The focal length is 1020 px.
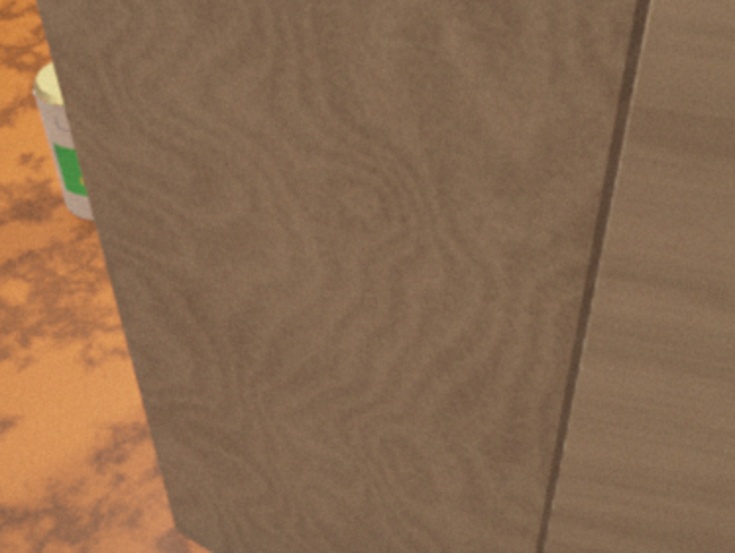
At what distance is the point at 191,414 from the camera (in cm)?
53.0

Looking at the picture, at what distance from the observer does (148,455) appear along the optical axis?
0.69 m

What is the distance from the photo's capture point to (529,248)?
316 mm

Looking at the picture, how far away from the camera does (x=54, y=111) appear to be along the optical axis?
77.7 centimetres

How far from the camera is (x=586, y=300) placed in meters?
0.32

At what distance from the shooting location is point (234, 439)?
519 mm
